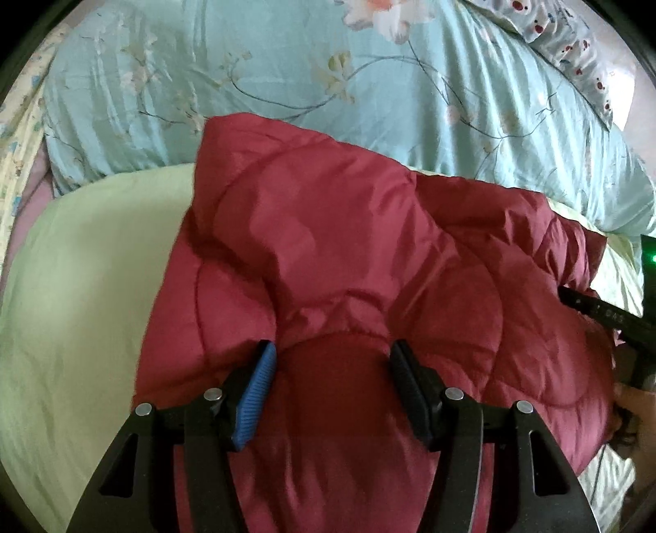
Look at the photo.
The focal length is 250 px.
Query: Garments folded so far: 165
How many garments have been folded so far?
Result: So far, 165 garments have been folded.
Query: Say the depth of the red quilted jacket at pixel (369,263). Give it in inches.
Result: 4.8 inches
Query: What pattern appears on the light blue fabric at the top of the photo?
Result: Flowers and thin branches
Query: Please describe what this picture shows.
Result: A puffy red quilted item lies on pale green bedding beside floral blue fabric, with black gripper jaws in the foreground and a hand holding another black device at the right.
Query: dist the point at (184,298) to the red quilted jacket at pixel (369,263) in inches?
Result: 3.6 inches
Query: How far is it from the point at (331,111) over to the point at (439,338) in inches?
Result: 7.6 inches
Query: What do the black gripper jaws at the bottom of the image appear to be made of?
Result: Black plastic
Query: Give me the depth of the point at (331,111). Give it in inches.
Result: 7.4 inches
